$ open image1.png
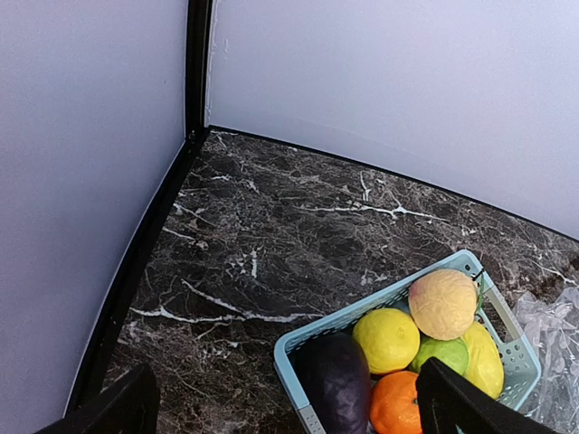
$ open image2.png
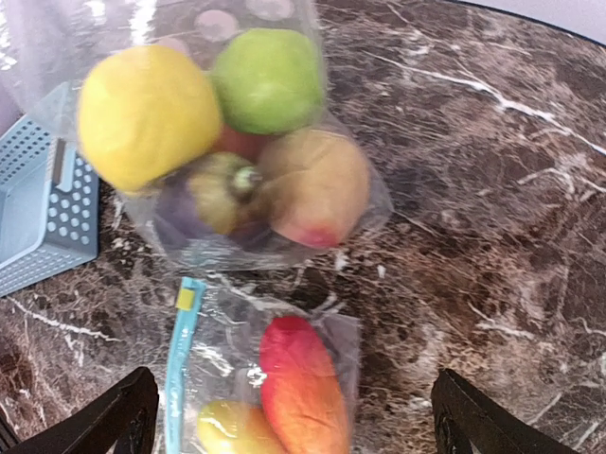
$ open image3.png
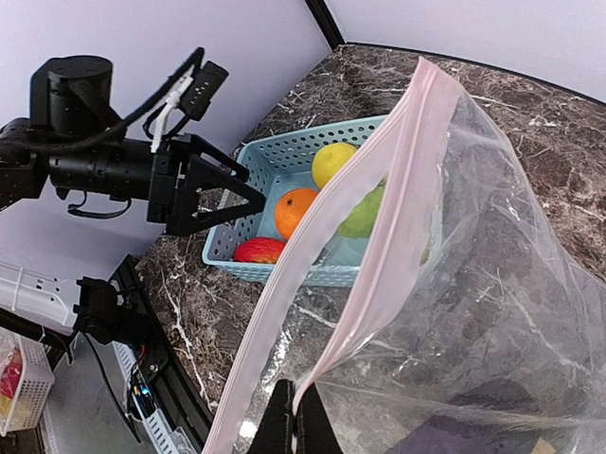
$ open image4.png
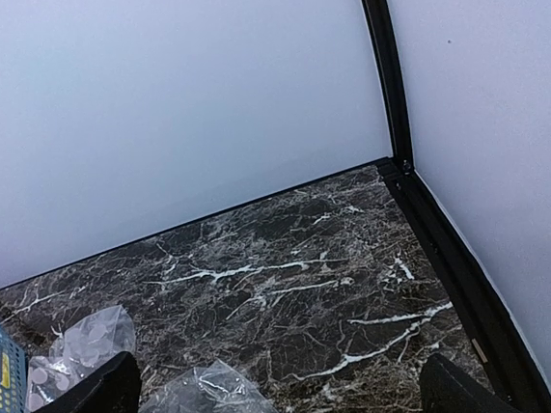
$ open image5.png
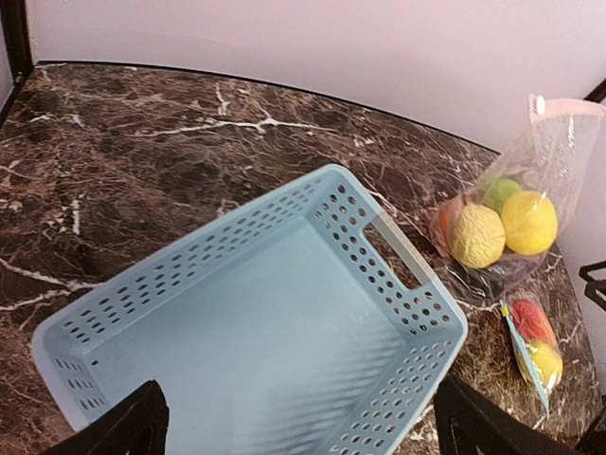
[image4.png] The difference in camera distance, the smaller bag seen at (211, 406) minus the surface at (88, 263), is -0.303m.
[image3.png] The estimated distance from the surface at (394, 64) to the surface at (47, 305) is 0.729m.
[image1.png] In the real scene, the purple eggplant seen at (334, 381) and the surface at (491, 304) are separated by 0.251m, point to point.
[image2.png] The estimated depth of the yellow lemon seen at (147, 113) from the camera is 0.120m.
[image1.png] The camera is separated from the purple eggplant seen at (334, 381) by 0.252m.
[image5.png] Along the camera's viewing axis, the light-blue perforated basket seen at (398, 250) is 0.292m out.
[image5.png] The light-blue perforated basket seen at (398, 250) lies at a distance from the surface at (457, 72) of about 0.448m.
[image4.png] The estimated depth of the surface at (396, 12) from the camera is 0.382m.
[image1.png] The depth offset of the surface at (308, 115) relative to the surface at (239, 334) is 0.200m.
